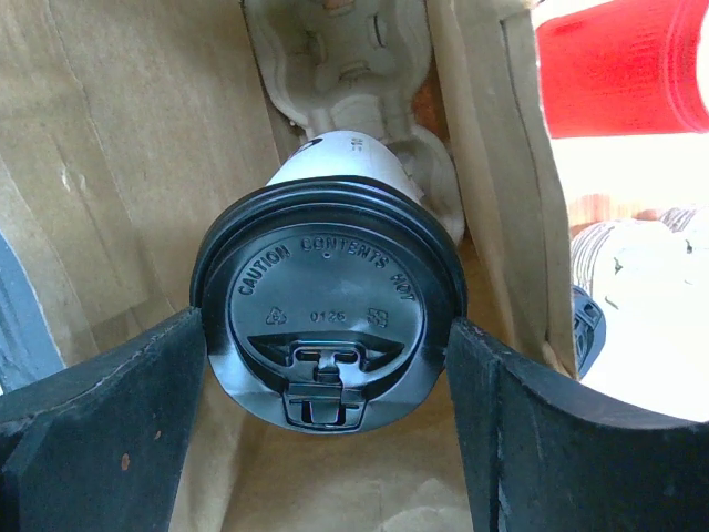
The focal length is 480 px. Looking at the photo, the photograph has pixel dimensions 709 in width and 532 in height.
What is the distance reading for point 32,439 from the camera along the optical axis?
6.5 cm

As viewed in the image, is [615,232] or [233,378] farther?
[615,232]

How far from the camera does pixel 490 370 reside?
101 millimetres

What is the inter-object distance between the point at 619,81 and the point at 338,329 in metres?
0.312

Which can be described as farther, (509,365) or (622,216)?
(622,216)

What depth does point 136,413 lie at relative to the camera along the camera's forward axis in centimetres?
9.7

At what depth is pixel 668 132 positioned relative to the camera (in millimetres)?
345

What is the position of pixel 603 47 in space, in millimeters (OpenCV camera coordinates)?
(179, -158, 343)

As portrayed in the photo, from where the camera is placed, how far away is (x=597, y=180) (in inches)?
19.26

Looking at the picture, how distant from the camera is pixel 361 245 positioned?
0.424 ft

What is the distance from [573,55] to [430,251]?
0.318 meters

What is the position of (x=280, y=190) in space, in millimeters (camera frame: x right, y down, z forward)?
(-20, -21, 130)

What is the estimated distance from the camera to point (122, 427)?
0.091 meters

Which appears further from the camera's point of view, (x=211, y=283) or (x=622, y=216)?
(x=622, y=216)

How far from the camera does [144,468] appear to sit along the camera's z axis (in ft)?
0.333

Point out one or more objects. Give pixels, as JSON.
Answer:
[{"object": "beige pulp tray", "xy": [345, 67]}]

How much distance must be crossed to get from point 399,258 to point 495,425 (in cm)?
5.0

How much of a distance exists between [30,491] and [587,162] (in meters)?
0.516
